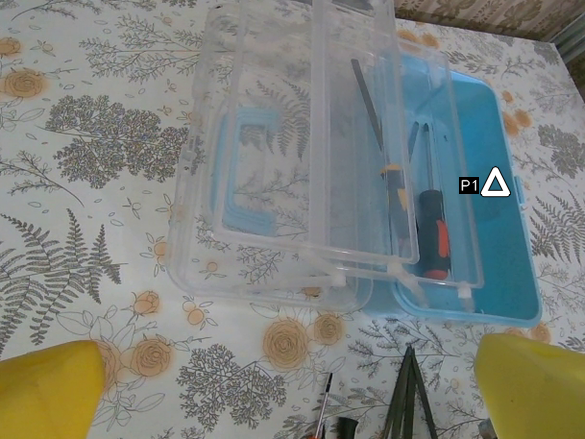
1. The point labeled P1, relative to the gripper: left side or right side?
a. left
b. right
b
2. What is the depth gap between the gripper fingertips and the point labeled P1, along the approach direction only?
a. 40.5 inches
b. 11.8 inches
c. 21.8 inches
b
